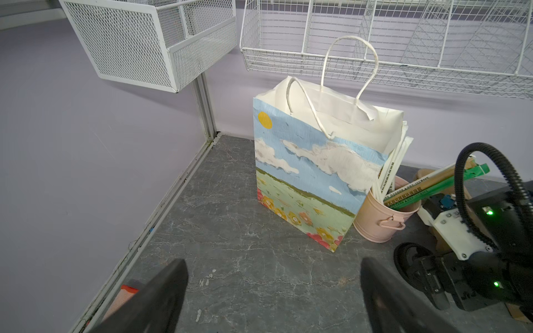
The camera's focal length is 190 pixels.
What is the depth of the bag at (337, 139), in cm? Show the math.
Real size ≈ 20.3 cm
Edge pixels: (258, 94), (382, 165)
Size in the image = √((382 - 258)² + (165 - 94)²) = 143 px
Distance = focal length · real size / size in the image = 190 · 20.3 / 143 = 27.0 cm
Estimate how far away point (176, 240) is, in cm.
42.0
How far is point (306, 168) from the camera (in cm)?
31.1
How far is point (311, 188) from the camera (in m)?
0.328
